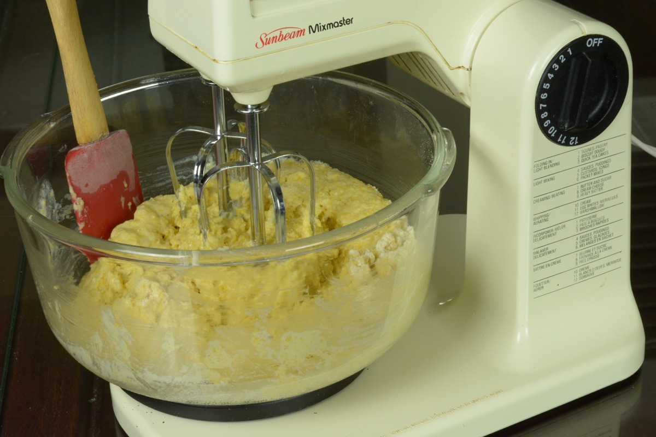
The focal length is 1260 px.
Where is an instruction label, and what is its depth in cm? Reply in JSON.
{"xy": [578, 215], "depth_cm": 76.7}
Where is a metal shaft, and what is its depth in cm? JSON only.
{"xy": [255, 170], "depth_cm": 71.7}
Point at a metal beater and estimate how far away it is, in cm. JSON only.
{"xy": [246, 163], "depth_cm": 71.2}
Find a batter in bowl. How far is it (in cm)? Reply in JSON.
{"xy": [247, 299], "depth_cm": 68.7}
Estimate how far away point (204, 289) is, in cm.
68.5
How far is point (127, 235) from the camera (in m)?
0.757
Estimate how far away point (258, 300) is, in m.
0.689
